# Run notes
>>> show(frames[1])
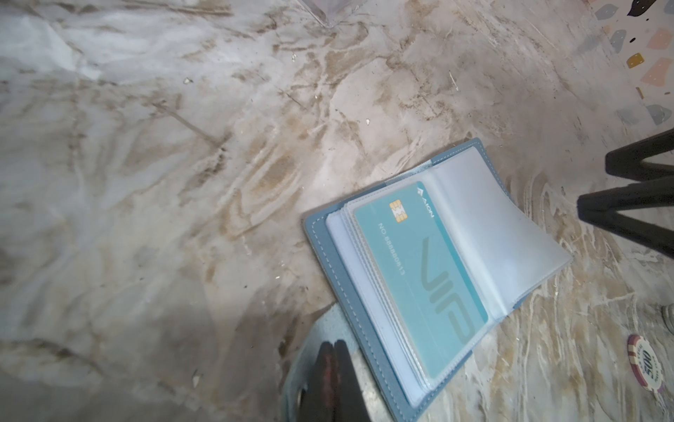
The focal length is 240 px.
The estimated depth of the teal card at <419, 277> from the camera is 128 mm.
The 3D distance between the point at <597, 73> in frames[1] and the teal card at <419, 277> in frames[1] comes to 479 mm.
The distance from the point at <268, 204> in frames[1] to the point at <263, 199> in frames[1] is 3 mm.
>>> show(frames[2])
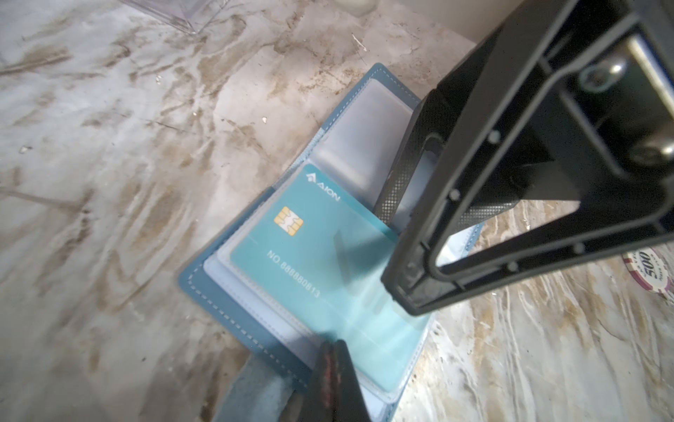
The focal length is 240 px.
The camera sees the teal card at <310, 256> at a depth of 102 mm.
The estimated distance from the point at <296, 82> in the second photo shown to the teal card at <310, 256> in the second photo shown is 114 mm.
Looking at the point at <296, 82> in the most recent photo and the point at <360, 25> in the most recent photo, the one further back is the point at <360, 25> in the most recent photo.
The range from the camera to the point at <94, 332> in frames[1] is 83 mm.
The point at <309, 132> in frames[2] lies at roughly 144 mm from the camera.
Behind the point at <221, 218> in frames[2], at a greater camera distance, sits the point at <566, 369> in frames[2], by 20 mm.
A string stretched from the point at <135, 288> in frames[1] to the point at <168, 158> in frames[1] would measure 53 mm.
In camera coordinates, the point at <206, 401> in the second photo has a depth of 89 mm.
